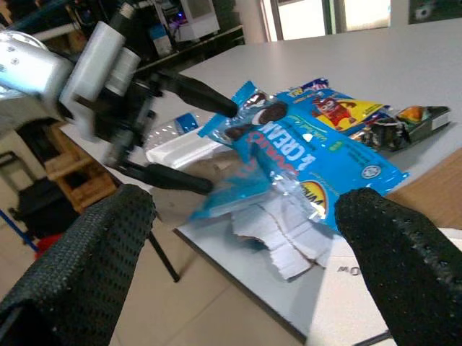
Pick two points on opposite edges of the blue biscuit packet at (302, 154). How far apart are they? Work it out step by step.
Real size ≈ 6.9 cm
Edges: (278, 189), (324, 124)
Apparent size = sqrt((324 - 278)^2 + (189 - 124)^2) = 80 px
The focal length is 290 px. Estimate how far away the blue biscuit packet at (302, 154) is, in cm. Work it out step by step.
Depth = focal length * real size / apparent size = 290 * 6.9 / 80 = 25.0 cm
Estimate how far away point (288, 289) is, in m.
0.196
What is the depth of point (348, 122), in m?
0.318
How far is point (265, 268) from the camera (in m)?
0.216
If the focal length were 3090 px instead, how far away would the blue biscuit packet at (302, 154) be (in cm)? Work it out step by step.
Depth = focal length * real size / apparent size = 3090 * 6.9 / 80 = 266.5 cm
